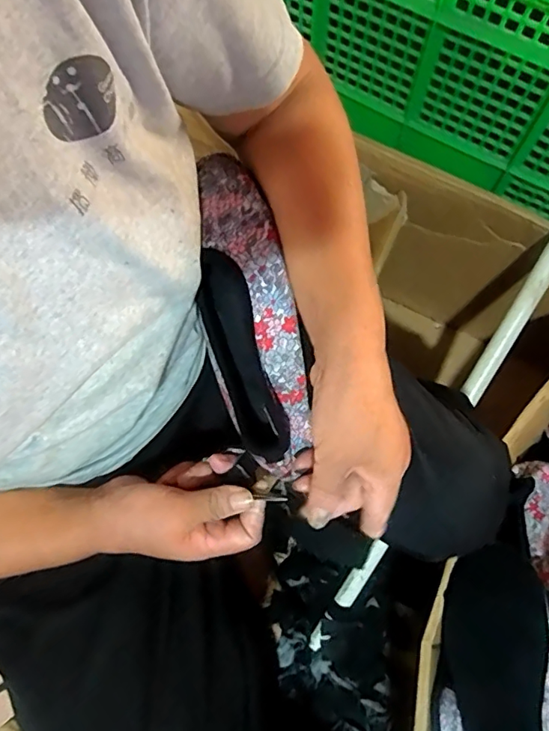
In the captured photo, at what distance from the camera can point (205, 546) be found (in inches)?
14.63

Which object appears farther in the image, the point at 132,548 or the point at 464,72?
the point at 464,72

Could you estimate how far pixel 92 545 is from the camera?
0.365 m

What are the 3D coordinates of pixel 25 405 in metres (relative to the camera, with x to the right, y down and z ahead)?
(-0.153, 0.025, 0.316)

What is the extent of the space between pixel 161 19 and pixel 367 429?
0.256 m

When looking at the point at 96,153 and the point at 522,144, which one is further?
the point at 522,144

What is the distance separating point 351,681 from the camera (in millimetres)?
682

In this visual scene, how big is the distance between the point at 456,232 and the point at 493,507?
40.4 centimetres

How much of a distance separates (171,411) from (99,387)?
0.073 meters

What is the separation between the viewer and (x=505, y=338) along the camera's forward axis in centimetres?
61.2

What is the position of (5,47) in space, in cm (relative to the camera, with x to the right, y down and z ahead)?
(-11.0, -13.1, 21.1)

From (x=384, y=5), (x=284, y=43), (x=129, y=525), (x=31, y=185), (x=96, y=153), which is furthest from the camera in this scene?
(x=384, y=5)

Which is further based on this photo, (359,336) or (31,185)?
(359,336)

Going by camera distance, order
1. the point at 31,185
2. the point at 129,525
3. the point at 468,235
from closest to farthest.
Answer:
1. the point at 31,185
2. the point at 129,525
3. the point at 468,235

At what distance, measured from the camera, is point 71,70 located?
0.775ft

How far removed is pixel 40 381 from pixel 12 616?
8.07 inches

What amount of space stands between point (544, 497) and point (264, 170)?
1.603 ft

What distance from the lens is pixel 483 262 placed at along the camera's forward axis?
2.338 feet

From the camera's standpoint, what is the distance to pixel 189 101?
33.0 centimetres

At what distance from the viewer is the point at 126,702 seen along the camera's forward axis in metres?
0.366

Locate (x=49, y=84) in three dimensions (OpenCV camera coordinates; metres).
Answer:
(-0.103, -0.129, 0.236)

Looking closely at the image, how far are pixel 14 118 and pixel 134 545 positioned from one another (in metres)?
0.275

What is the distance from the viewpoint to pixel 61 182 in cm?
25.6
